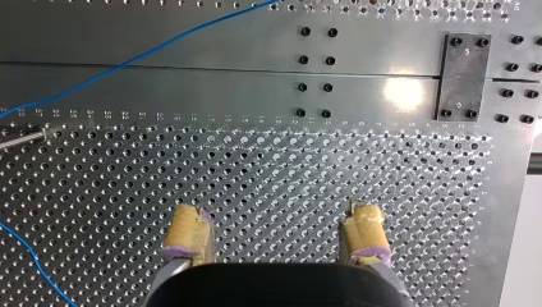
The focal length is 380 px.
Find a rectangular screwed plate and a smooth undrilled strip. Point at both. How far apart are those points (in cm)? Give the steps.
Rectangular screwed plate: at (463, 77), depth ≈ 44.1 cm
Smooth undrilled strip: at (192, 90), depth ≈ 43.6 cm
Gap across the image ≈ 30.9 cm
Depth gap = 44.1 - 43.6 = 0.5 cm
Straight-line distance = sqrt(gap across the image^2 + depth gap^2) = sqrt(30.9^2 + 0.5^2) = 30.9 cm
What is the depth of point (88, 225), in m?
0.478
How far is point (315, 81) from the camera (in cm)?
44.0
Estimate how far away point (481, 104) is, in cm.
45.4
